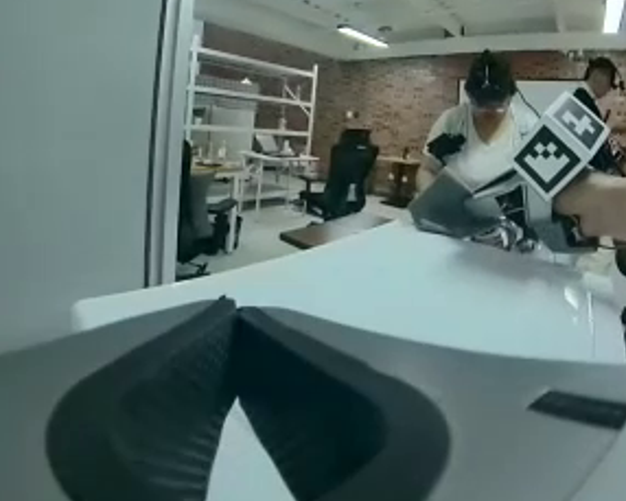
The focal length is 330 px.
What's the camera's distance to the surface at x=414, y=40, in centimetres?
~465.0 cm
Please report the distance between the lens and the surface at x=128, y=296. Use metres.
~0.231 m
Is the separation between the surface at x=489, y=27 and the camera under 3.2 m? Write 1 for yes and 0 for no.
0
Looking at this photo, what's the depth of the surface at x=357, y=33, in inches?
~163.8 in
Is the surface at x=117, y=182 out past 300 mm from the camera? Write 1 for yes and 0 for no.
1
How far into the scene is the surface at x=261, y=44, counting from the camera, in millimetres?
~4023 mm
